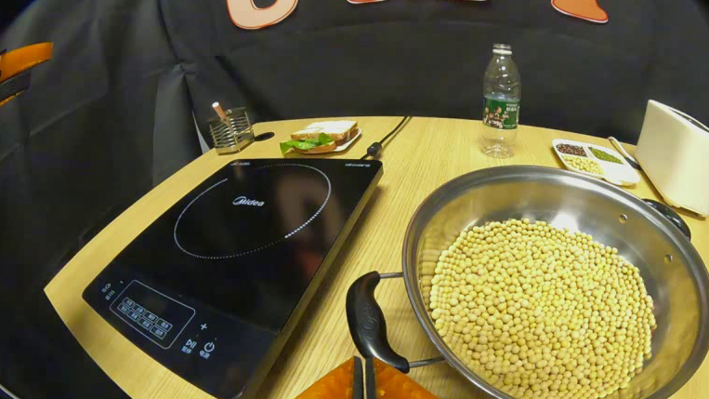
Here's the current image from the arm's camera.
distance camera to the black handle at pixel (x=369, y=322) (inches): 6.1
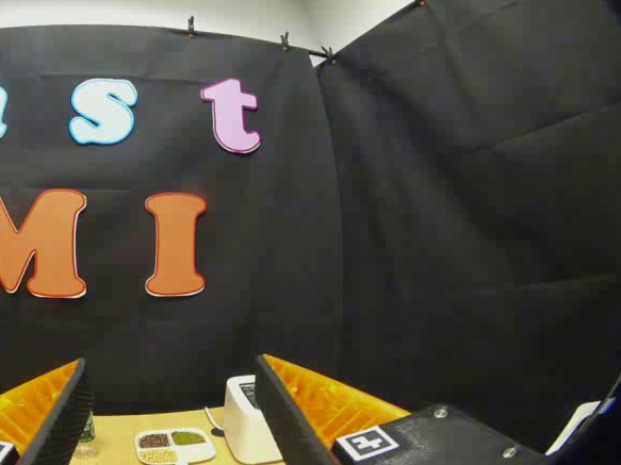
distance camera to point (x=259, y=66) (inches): 42.1
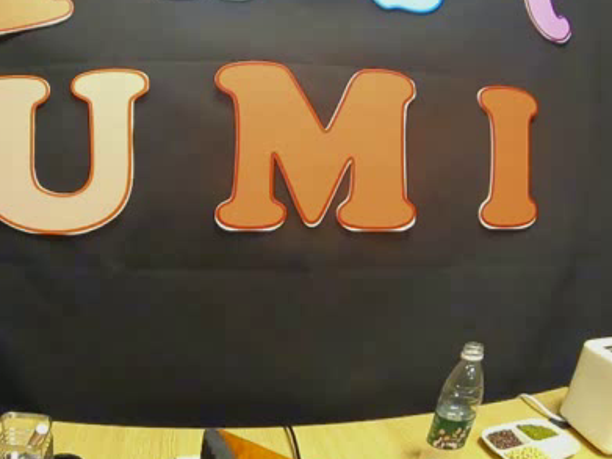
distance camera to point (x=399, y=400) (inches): 36.4
